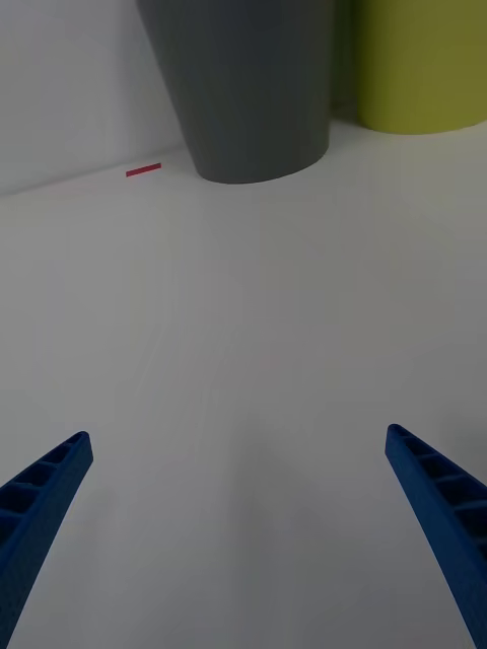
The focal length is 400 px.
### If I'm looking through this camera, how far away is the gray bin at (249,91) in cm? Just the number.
35.1

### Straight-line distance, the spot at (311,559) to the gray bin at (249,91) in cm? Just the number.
35.8

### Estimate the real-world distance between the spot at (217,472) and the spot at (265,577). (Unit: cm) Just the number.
4.9

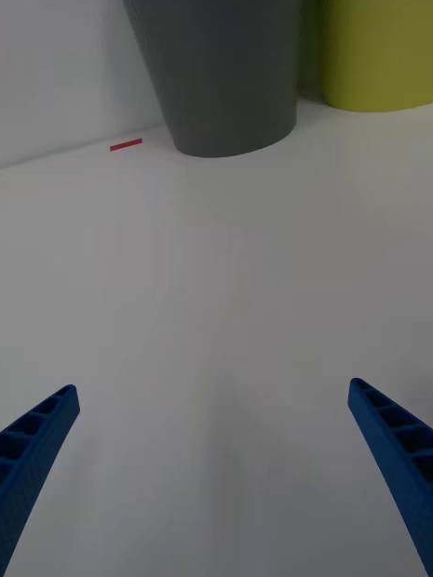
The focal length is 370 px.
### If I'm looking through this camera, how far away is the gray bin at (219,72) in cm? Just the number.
35.0

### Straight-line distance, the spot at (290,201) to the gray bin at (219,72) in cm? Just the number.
14.9

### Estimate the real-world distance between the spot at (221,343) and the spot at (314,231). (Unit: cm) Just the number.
12.4

